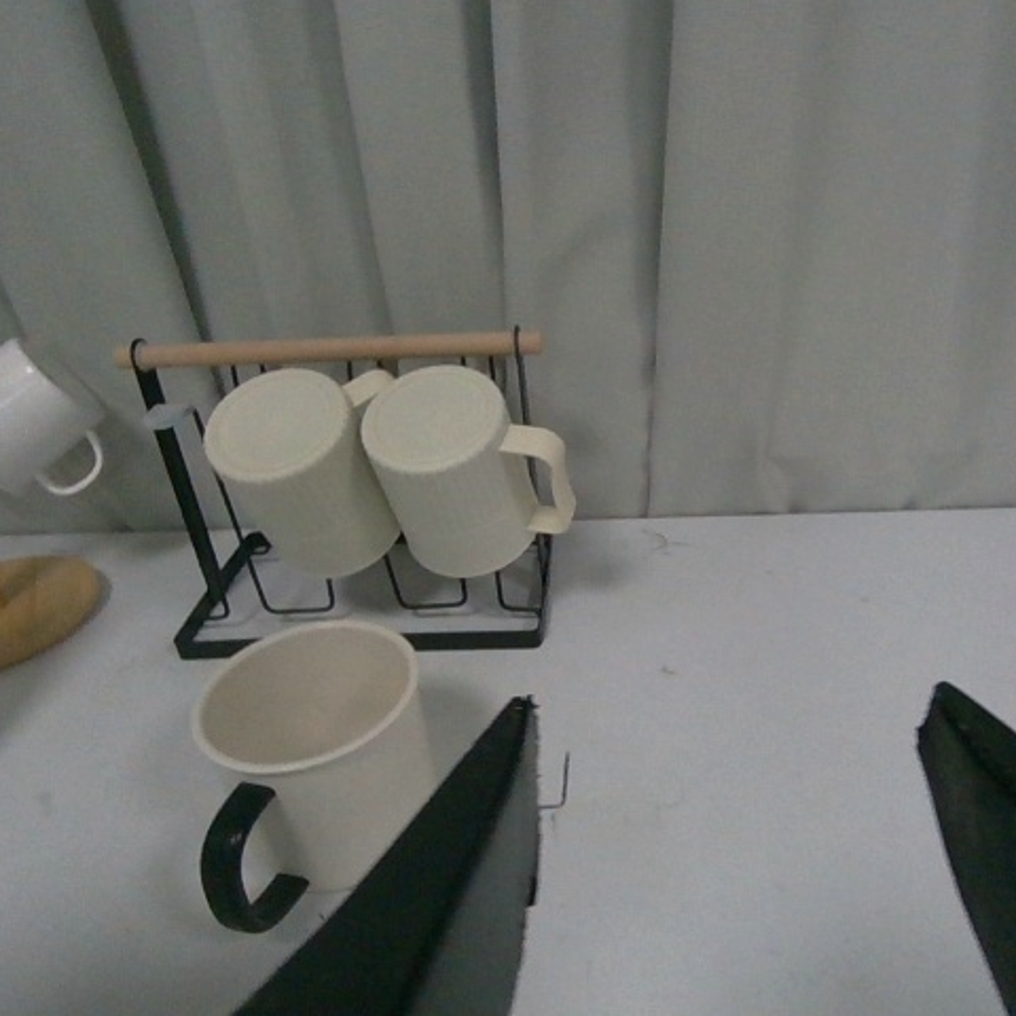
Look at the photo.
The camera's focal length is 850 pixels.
> How broad is the cup located at x=445, y=449? (in centimeters) Tell me briefly.
Best guess: 8.8 centimetres.
